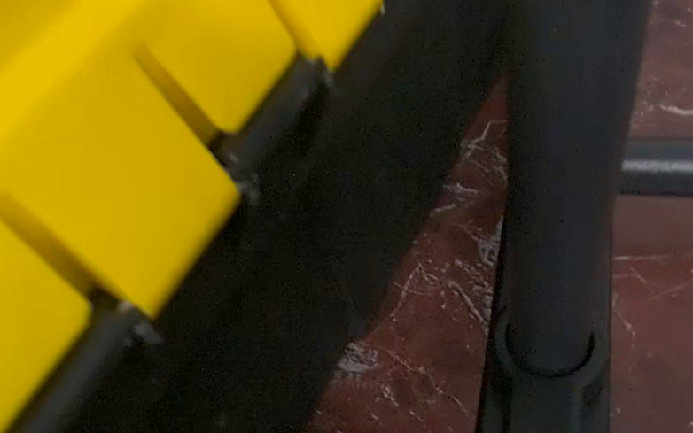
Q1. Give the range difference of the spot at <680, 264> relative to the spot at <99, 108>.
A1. The offset in depth of the spot at <680, 264> relative to the spot at <99, 108> is 139mm.

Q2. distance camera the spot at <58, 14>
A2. From the viewpoint of this photo, the spot at <58, 14> is 84mm away.

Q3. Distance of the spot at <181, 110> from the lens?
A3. The z-distance from the camera to the spot at <181, 110> is 94mm.

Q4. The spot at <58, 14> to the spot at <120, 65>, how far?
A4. The vector from the spot at <58, 14> to the spot at <120, 65> has a length of 10mm.

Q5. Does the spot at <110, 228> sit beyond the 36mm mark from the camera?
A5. Yes

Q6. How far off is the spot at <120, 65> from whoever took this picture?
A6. Relative to the camera, the spot at <120, 65> sits at a depth of 85mm.

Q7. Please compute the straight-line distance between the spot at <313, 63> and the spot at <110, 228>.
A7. The vector from the spot at <313, 63> to the spot at <110, 228> has a length of 46mm.

